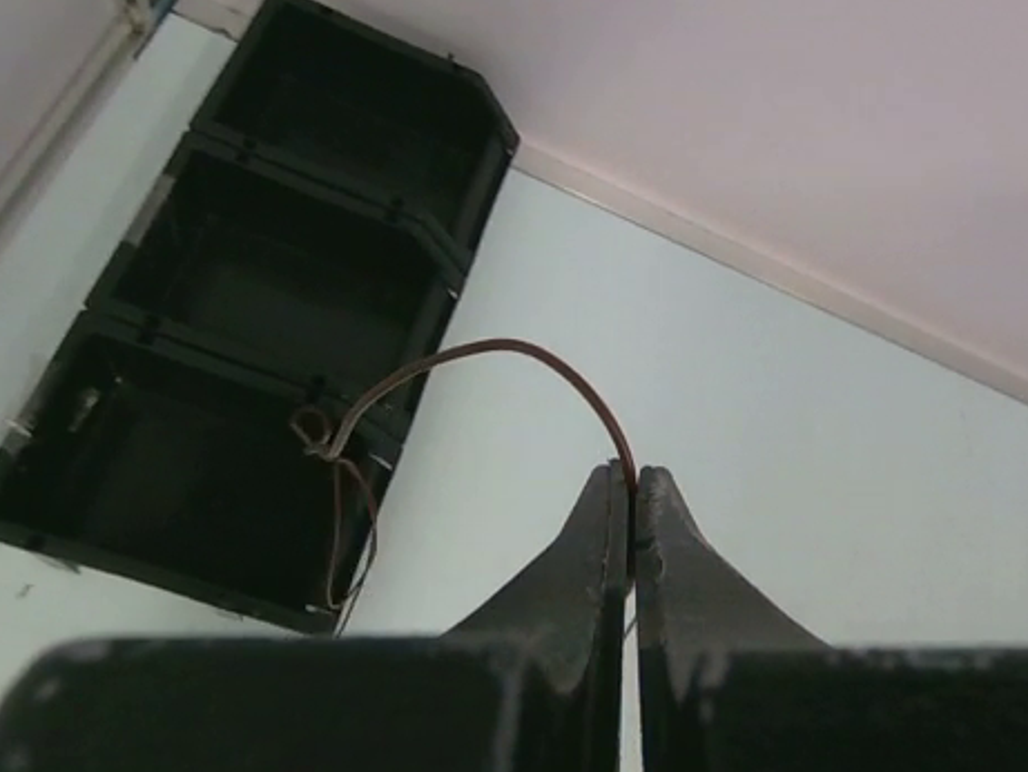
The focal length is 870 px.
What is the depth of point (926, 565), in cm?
67.4
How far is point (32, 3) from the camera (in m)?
0.526
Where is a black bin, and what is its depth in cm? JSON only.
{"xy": [152, 462], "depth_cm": 51.3}
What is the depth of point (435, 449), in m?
0.576
